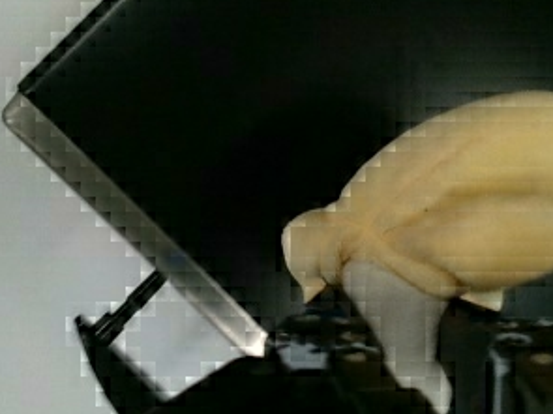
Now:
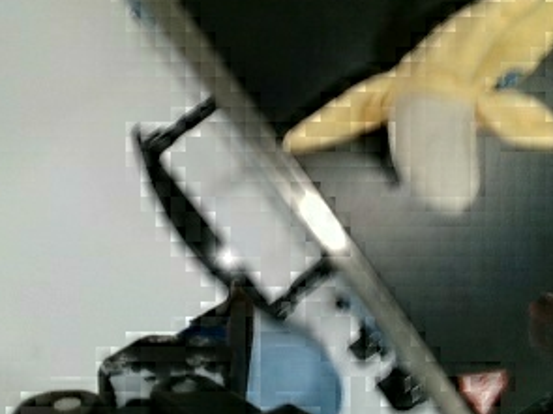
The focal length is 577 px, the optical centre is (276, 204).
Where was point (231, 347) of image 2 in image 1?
on the gripper
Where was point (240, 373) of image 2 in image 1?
on the gripper
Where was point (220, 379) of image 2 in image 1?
on the gripper
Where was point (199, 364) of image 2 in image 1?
on the gripper
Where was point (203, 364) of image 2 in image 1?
on the gripper
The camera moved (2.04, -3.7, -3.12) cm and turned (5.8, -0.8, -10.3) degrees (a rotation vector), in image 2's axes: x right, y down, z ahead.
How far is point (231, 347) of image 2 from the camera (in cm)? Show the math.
Same point in image 1: it moves with the camera, so can't triangulate
Estimated depth: about 12.1 cm
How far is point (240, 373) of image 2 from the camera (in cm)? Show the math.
Same point in image 1: it moves with the camera, so can't triangulate
Estimated depth: about 11.7 cm
